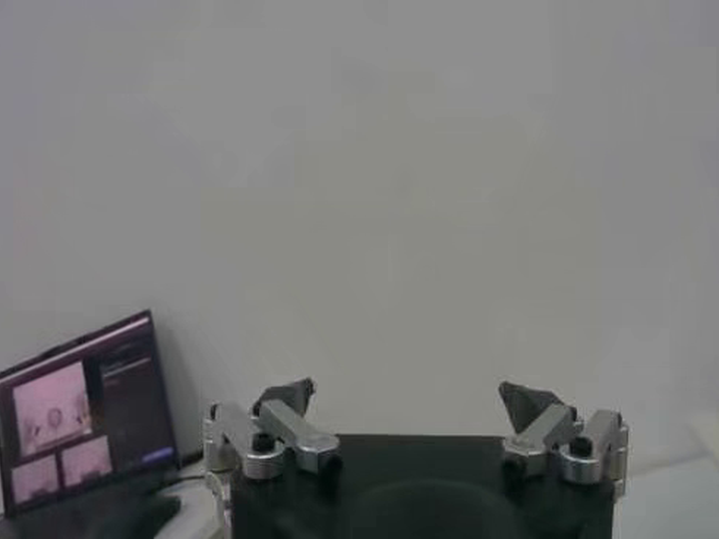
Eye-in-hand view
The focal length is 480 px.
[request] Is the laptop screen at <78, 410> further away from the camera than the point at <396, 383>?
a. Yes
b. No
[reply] a
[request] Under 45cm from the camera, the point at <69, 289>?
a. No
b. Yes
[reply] a
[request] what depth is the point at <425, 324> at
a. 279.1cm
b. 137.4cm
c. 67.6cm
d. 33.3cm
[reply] c
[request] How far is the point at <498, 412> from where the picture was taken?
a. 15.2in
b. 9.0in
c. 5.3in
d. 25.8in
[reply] d
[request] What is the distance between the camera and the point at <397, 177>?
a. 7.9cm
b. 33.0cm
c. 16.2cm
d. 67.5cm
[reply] d
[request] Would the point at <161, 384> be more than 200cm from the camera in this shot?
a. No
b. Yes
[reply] a
